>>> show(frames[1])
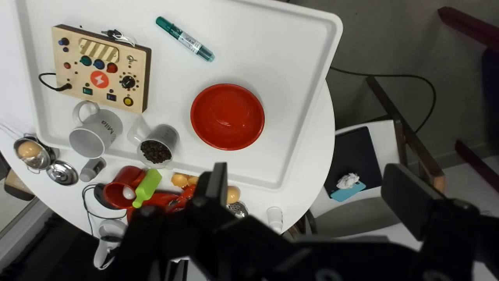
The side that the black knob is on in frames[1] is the left.
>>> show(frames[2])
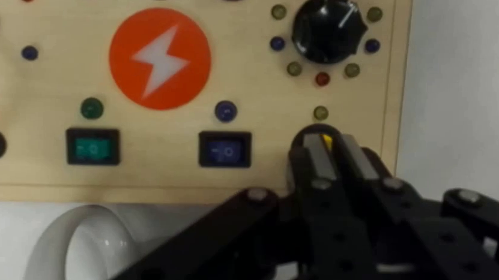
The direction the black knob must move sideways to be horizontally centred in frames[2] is left.
